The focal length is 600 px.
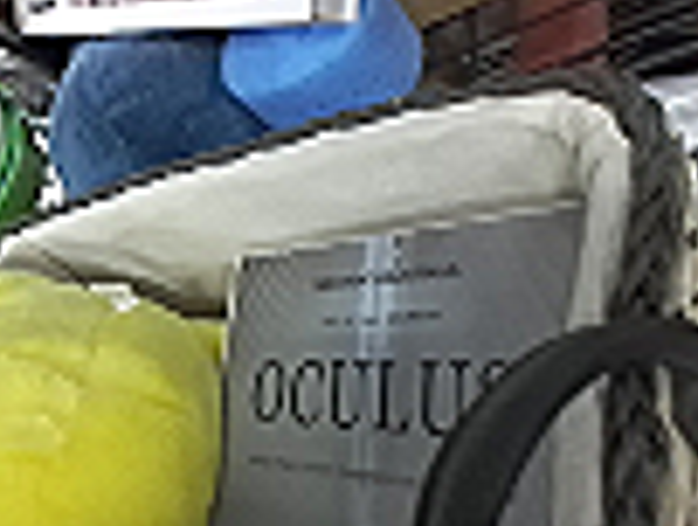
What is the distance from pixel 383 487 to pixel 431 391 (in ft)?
0.11

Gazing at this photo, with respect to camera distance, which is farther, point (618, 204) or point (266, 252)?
point (266, 252)

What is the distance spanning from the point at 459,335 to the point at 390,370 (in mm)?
25

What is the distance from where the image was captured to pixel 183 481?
206mm

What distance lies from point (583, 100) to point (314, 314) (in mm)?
111

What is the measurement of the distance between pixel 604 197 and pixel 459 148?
0.05 m

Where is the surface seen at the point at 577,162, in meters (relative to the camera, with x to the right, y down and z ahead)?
(0.063, -0.028, 0.174)

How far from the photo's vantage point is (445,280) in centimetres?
19.8

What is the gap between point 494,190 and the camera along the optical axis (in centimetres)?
19.3

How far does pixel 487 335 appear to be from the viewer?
0.18 metres

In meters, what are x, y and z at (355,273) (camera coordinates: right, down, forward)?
(0.002, 0.004, 0.217)

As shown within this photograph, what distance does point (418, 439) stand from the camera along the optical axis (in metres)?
0.19

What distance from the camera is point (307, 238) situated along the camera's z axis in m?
0.23

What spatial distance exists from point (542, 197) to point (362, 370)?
0.08 meters

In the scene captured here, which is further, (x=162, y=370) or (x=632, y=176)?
(x=162, y=370)

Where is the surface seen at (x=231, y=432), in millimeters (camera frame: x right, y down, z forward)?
(-45, 64, 224)

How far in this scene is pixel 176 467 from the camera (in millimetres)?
205

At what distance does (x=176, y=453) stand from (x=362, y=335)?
0.08m

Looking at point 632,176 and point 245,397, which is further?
point 245,397

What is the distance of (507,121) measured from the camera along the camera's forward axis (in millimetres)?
176

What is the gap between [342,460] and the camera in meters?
0.20
